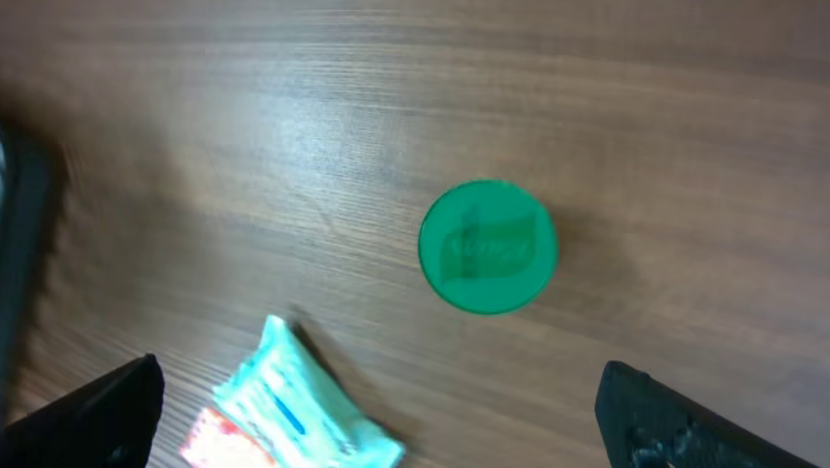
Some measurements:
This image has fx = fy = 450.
> my fingertips and the white packet at column 282, row 398, less than 40 centimetres apart? Write 1 for yes and 0 for no.
1
> my fingertips and the green-lidded jar at column 487, row 238, less than 30 centimetres apart? Write 1 for yes and 0 for no.
1
